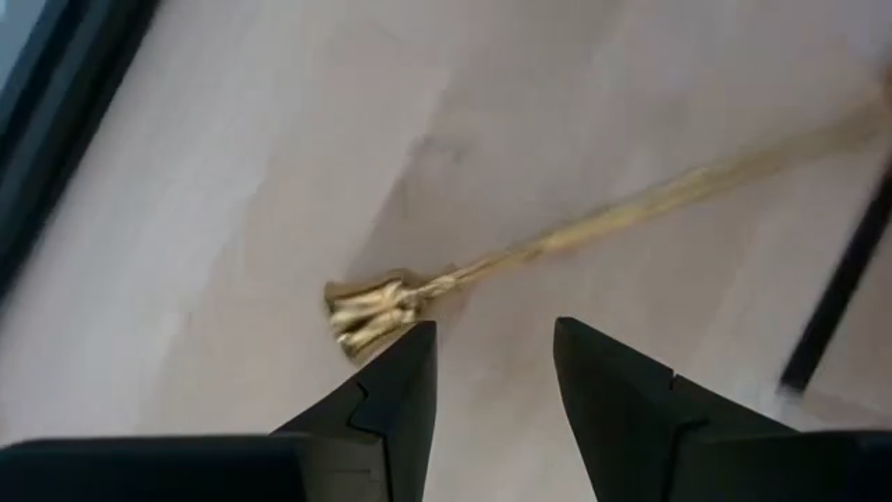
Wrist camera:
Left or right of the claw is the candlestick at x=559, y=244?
right

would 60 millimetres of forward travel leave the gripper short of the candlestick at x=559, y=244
yes

